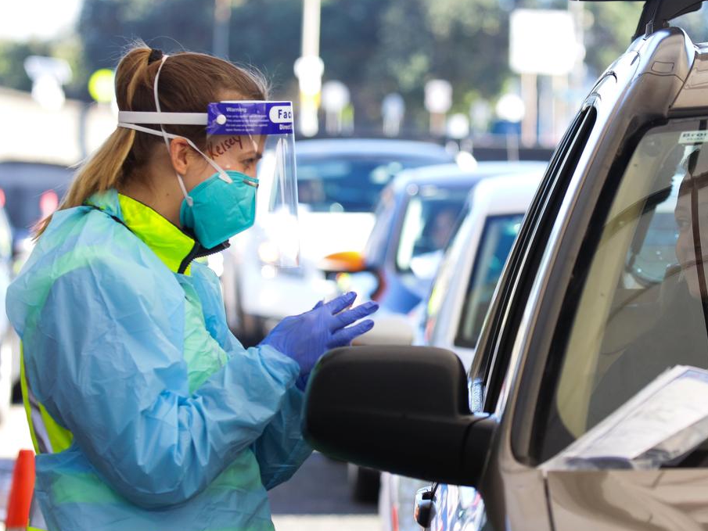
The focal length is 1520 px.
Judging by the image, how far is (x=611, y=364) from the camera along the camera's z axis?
2.22 meters

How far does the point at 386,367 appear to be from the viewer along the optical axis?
207cm

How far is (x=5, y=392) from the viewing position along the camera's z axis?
429 inches

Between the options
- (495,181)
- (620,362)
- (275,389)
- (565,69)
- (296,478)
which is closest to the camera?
(620,362)

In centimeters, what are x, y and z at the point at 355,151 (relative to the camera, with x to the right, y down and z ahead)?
(2, -112, 1488)

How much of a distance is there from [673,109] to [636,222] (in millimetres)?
181

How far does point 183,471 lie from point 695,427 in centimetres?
94

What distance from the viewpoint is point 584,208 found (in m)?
2.25

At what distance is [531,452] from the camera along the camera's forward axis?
2030 millimetres

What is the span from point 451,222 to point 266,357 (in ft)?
23.5

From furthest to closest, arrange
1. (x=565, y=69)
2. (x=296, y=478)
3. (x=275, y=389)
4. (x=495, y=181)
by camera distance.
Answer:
1. (x=565, y=69)
2. (x=296, y=478)
3. (x=495, y=181)
4. (x=275, y=389)

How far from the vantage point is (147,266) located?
270 centimetres

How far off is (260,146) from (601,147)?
3.09ft

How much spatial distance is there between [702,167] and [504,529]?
2.69 feet

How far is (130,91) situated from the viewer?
2.96m

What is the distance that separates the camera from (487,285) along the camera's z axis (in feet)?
19.4

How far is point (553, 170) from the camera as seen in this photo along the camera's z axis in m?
2.86

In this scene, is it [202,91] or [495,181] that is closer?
[202,91]

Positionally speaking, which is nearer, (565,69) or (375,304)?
(375,304)

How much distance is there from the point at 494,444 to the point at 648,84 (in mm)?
633

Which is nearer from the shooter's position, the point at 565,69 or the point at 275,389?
the point at 275,389

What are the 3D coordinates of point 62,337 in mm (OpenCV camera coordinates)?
(-495, 122, 2584)

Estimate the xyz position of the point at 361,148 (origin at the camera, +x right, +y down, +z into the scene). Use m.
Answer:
(0.07, -1.15, 14.98)
